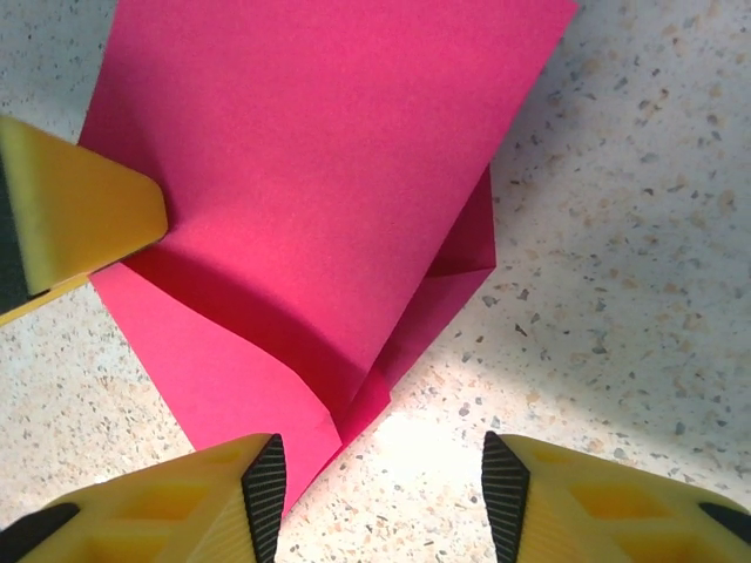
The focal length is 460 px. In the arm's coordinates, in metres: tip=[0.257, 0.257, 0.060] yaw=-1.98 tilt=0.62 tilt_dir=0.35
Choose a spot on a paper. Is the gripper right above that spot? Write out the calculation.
Paper: pixel (317, 137)
Where the gripper would land: (459, 395)
Offset right in the image ≈ -0.024 m
Offset up in the image ≈ 0.071 m
Image right, in the arm's axes = (cos(yaw), sin(yaw)) = (cos(-1.98), sin(-1.98)) = (-0.398, -0.917)
Image up, in the arm's axes = (-sin(yaw), cos(yaw)) = (0.917, -0.398)
Move = offset right × image right + offset up × image up = -0.024 × (-0.398, -0.917) + 0.071 × (0.917, -0.398) = (0.075, -0.006) m
Goal = tip + move = (0.257, 0.257) + (0.075, -0.006) = (0.332, 0.251) m
Distance to move = √(0.075² + (-0.006)²) = 0.075 m
Lined up (within 0.02 m)? 0.075 ≥ 0.02, so no
